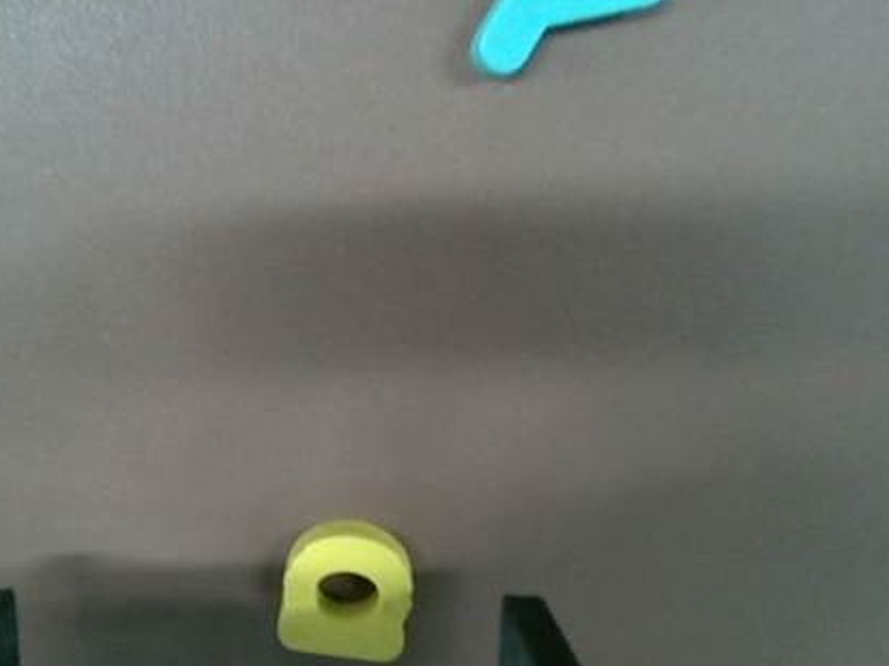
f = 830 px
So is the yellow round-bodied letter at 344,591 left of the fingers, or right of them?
The lateral correction needed for the yellow round-bodied letter at 344,591 is to the right.
